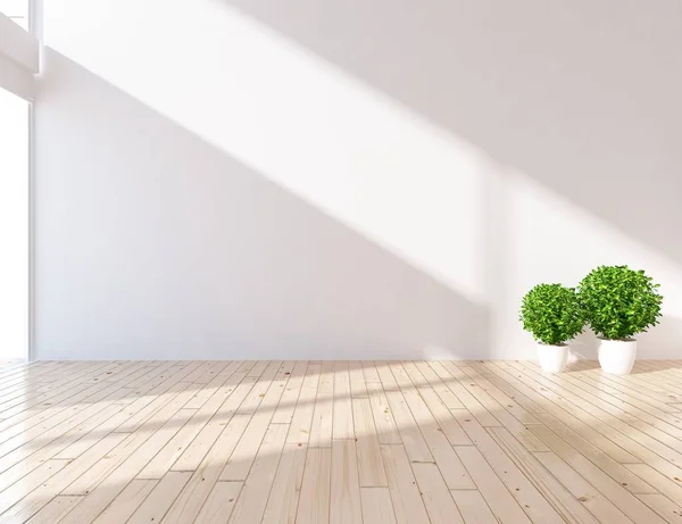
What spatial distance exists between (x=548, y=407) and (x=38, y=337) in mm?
3787

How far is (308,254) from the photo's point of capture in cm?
517

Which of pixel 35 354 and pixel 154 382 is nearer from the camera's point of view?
pixel 154 382

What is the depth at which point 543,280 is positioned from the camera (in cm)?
524

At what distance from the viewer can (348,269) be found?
5.18 m

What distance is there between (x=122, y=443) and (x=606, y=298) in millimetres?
3417

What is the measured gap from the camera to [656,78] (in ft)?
17.2

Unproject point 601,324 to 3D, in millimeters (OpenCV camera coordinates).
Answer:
(1900, 455, 4789)

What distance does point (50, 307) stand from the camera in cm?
510

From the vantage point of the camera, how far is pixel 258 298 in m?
5.16

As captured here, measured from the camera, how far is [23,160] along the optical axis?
16.6ft

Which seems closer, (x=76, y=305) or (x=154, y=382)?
(x=154, y=382)

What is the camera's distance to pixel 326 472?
102 inches

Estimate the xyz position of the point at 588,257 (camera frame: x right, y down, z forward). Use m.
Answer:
(1.97, -0.04, 5.25)

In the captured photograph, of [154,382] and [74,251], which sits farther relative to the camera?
[74,251]

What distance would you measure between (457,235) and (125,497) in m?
3.49

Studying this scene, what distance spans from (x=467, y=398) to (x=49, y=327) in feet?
10.7

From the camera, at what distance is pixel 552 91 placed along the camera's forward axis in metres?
5.21

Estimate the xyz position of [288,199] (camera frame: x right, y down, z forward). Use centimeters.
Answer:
(-42, -49, 519)

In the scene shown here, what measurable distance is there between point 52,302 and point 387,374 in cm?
264

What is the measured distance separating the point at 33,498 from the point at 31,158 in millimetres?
3453
